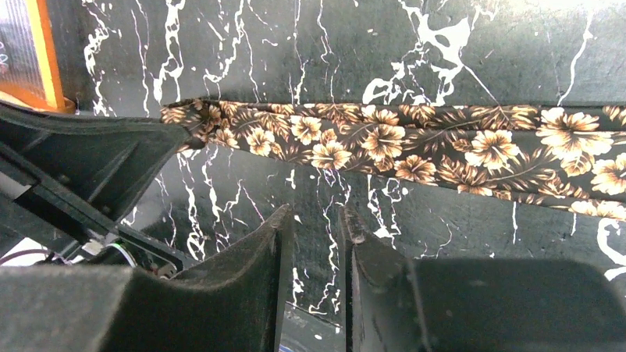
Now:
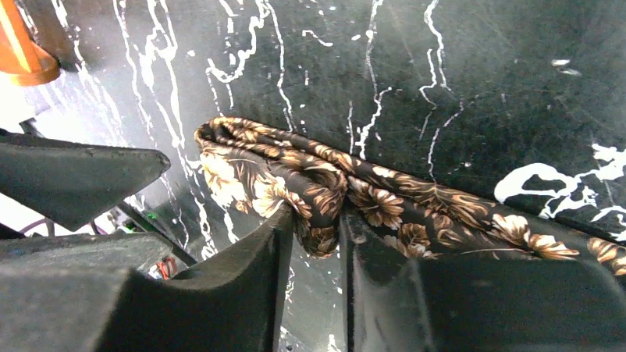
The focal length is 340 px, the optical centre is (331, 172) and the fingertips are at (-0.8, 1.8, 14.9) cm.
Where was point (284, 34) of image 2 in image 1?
[252, 44]
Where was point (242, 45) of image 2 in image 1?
[227, 56]
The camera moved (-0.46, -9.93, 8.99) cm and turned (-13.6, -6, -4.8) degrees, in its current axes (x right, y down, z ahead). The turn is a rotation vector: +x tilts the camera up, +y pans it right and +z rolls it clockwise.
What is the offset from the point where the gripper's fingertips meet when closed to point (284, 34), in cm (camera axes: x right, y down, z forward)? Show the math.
In image 1: (252, 44)
Lens distortion: small
With the camera's turn undone = (252, 44) rotated by (13.6, 6, 4.8) degrees = (297, -61)
Disparity in y = -61 − 34 = -95 px
Pixels from centre = -61 − 172 = -233 px
Depth = (focal length × move down − pixels from centre × move ahead) / disparity = (340 × (-9.93) − (-233) × 8.99) / (-95) = (-3376.2 − (-2094.67)) / (-95) = -1281.53 / (-95) = 13.5 cm
Right of the camera = (x − centre x) × depth / focal length = (284 − 331) × 13.5 / 340 = -1.9 cm
Down from the camera = (y − centre y) × depth / focal length = (34 − 172) × 13.5 / 340 = -5.5 cm
Offset = (right, down, depth) − fingertips = (-1.9, -5.5, 13.5) − (-0.8, 1.8, 14.9) = (-1.1, -7.3, -1.4) cm
Between the fingers? no
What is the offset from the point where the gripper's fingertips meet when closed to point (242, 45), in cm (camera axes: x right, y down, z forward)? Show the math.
In image 1: (227, 56)
Lens distortion: small
With the camera's turn undone = (227, 56) rotated by (13.6, 6, 4.8) degrees = (269, -47)
Disparity in y = -47 − 45 = -92 px
Pixels from centre = -47 − 172 = -219 px
Depth = (focal length × move down − pixels from centre × move ahead) / disparity = (340 × (-9.93) − (-219) × 8.99) / (-92) = (-3376.2 − (-1968.81)) / (-92) = -1407.39 / (-92) = 15.3 cm
Right of the camera = (x − centre x) × depth / focal length = (242 − 331) × 15.3 / 340 = -4.0 cm
Down from the camera = (y − centre y) × depth / focal length = (45 − 172) × 15.3 / 340 = -5.7 cm
Offset = (right, down, depth) − fingertips = (-4.0, -5.7, 15.3) − (-0.8, 1.8, 14.9) = (-3.2, -7.5, 0.4) cm
Between the fingers? no
